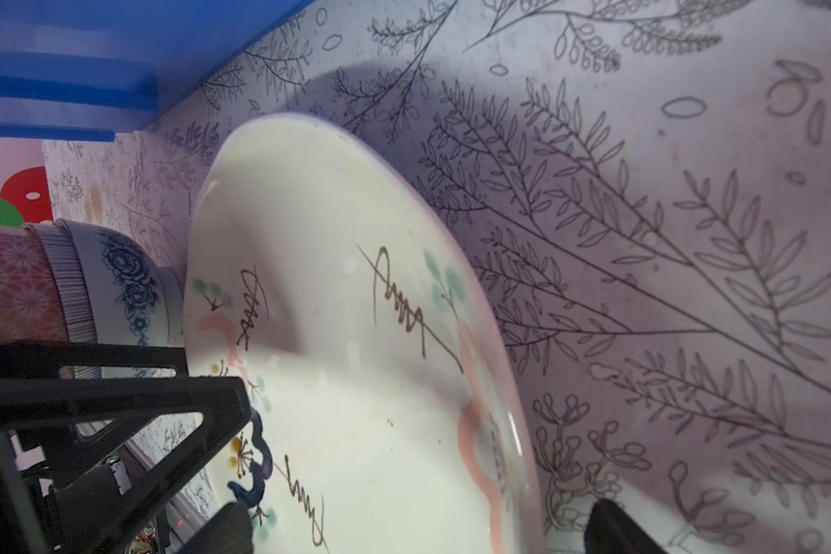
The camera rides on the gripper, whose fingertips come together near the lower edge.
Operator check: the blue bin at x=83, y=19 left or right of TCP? Left for the blue bin at x=83, y=19.
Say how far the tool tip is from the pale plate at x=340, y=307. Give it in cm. 8 centimeters away.
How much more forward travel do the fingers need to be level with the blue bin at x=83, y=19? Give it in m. Roughly 0.11 meters.
